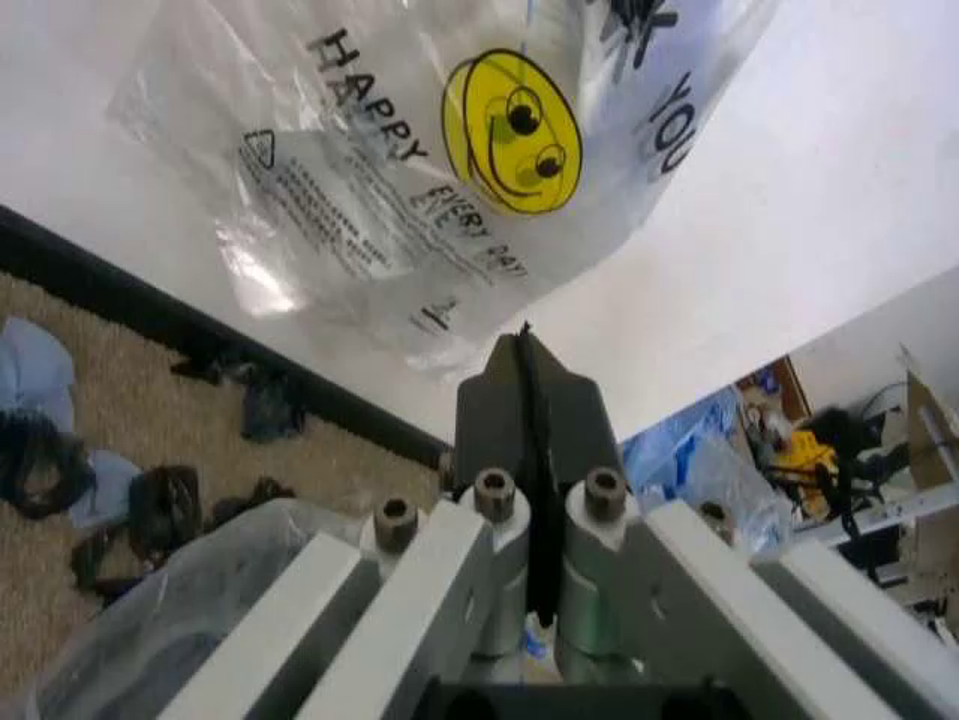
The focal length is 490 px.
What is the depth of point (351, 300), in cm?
34.3
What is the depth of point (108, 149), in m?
0.332
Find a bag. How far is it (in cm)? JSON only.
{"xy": [411, 165], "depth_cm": 29.0}
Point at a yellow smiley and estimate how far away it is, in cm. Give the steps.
Position in the image: (511, 134)
Edges: (481, 54), (538, 213)
Size in the image = sqrt((538 - 481)**2 + (213 - 54)**2) = 169 px
Actual size ~ 9.8 cm
Distance = focal length * actual size / size in the image = 490 * 9.8 / 169 = 28.4 cm
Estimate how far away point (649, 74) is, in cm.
28.7
